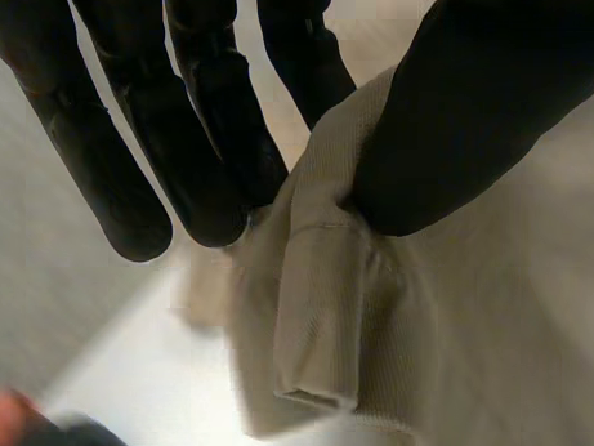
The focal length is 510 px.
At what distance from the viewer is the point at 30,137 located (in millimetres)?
634

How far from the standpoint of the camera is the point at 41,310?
644 millimetres

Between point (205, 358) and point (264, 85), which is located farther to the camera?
point (264, 85)

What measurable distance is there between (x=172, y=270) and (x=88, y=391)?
0.208 metres

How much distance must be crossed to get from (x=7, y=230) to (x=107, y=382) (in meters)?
0.246

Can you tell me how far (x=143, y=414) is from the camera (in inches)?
16.09

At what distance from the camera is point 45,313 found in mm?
646

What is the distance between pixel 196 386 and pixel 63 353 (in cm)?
36.6

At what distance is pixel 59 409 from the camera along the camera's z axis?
0.593 meters

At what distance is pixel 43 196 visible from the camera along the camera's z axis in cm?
64.2

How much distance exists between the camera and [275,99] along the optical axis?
0.778 metres

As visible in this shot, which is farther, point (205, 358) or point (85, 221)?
point (85, 221)

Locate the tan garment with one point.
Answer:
[402, 362]

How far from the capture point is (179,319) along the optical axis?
0.528 m

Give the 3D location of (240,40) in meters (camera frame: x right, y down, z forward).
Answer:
(-0.084, -0.267, 0.752)

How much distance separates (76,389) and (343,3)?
0.691 metres

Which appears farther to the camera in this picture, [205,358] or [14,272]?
[14,272]

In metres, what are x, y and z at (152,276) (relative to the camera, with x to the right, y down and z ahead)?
(-0.205, 0.076, 0.707)
